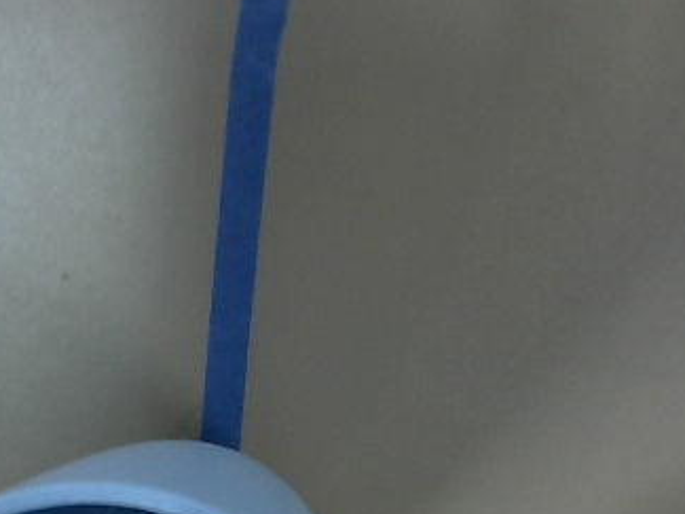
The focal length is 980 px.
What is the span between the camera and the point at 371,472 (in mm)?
238

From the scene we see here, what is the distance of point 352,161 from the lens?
22.2cm

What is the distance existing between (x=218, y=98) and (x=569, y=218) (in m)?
0.083

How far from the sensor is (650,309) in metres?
0.229

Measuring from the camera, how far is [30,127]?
22.2 cm

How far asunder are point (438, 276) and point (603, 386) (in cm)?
4.7

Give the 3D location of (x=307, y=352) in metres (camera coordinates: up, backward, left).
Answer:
(-0.023, -0.232, 0.008)

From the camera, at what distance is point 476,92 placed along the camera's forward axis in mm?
219

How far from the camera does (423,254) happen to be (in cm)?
22.7

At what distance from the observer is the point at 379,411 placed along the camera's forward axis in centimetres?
23.5

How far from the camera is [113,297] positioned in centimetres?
23.0

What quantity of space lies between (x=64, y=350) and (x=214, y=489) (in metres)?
0.083

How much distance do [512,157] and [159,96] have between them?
79 mm

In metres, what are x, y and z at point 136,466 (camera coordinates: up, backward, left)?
(-0.038, -0.176, 0.038)

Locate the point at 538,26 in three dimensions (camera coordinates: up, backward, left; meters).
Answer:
(0.049, -0.216, -0.041)

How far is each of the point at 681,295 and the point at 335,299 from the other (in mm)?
79

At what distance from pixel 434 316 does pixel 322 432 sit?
3.9cm

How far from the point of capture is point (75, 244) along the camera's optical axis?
8.94 inches
